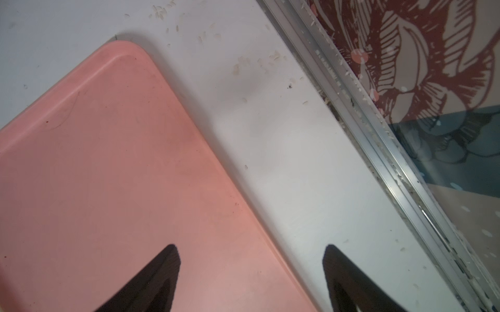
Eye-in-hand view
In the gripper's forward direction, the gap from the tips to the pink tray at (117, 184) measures 9.0 centimetres.
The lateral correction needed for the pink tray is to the left.
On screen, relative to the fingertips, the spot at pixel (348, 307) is lower.
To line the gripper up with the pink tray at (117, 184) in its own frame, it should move 14.3 centimetres left and 2.3 centimetres down.
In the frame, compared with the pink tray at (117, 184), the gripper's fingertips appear lower.
